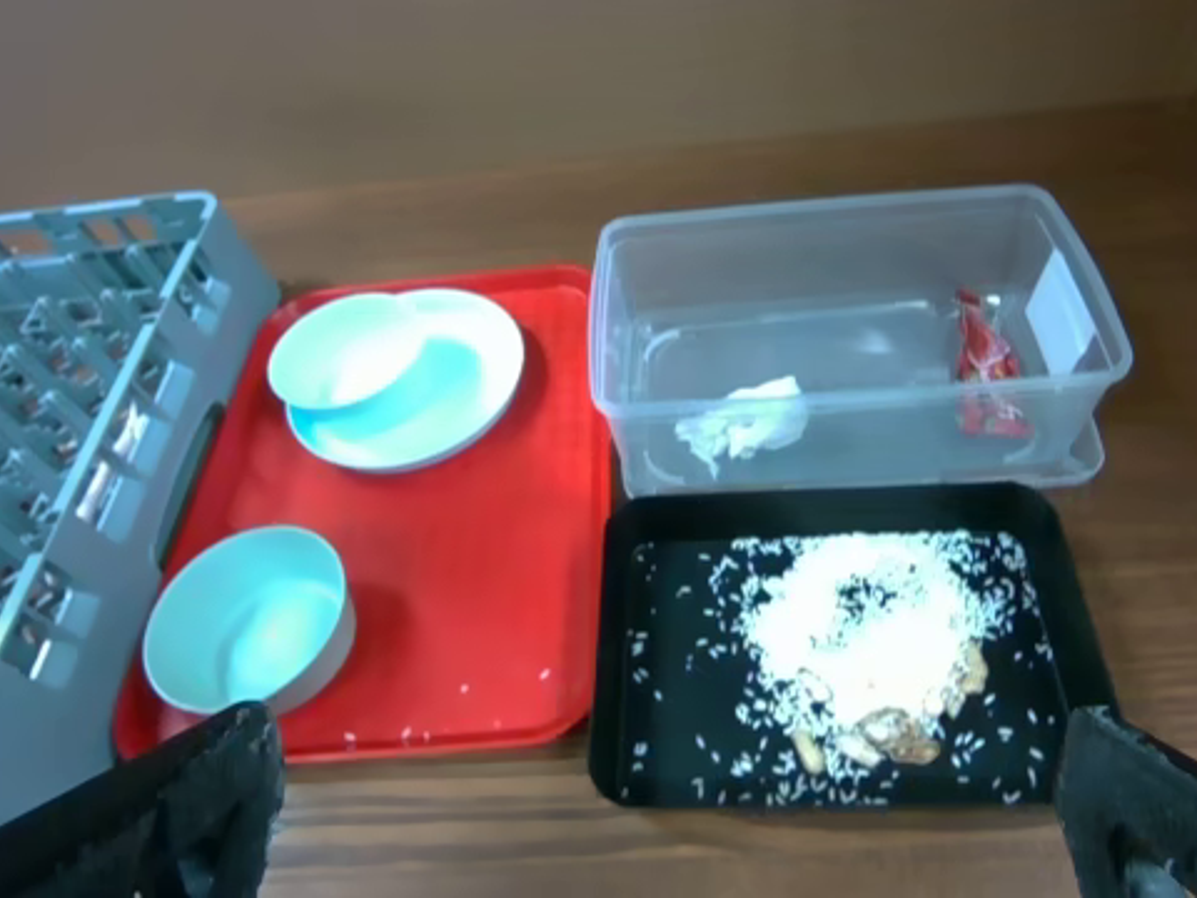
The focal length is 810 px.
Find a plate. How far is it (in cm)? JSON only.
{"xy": [430, 415], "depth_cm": 59.1}
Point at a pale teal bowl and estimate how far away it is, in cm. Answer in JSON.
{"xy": [253, 619], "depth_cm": 51.3}
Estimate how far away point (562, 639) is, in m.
0.492
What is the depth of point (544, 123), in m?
0.789
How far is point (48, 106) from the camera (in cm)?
75.7
